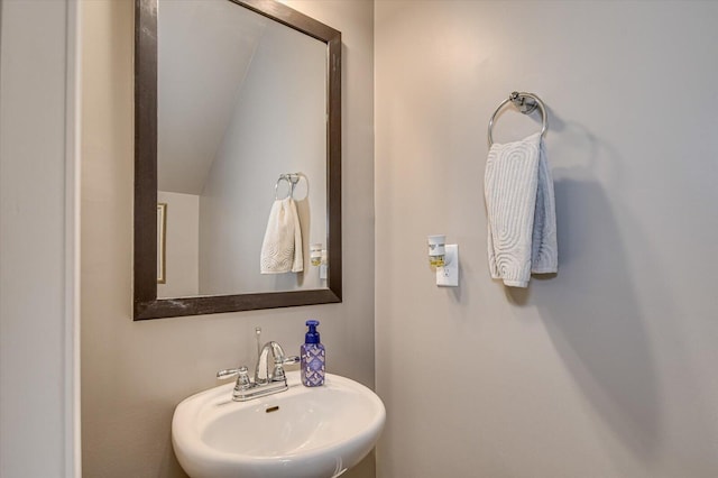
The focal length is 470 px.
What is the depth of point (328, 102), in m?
1.472
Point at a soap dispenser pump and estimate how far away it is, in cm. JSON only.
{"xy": [312, 357], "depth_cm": 126.8}
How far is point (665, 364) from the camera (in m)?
1.012
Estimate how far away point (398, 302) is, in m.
1.515
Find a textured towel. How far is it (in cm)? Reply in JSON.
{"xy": [521, 211], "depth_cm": 110.3}
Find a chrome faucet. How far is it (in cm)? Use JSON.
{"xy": [263, 373], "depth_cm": 122.4}
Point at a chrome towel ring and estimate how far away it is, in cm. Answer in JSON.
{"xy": [524, 108], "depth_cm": 122.4}
